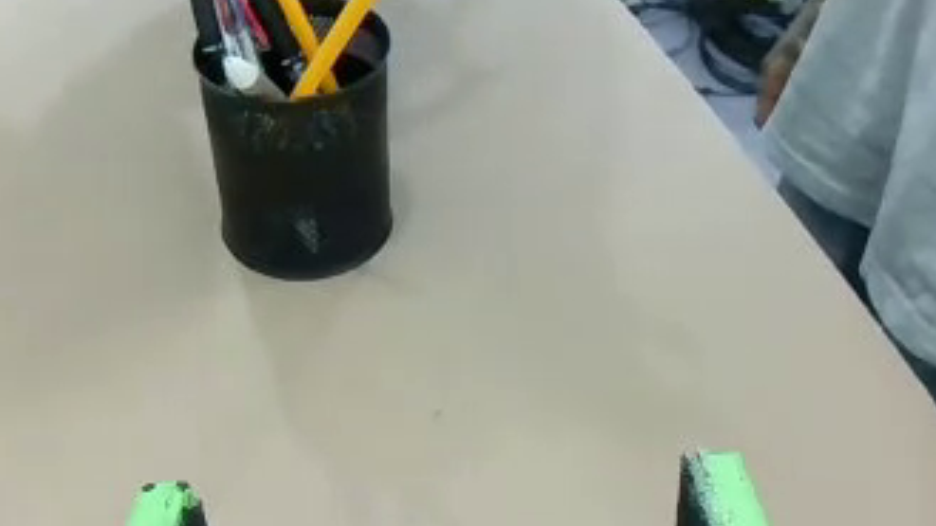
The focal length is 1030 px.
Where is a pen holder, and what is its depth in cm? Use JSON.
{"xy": [302, 166], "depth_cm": 40.6}
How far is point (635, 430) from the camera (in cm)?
39.6
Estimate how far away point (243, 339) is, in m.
0.43
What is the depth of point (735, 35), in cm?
219.2
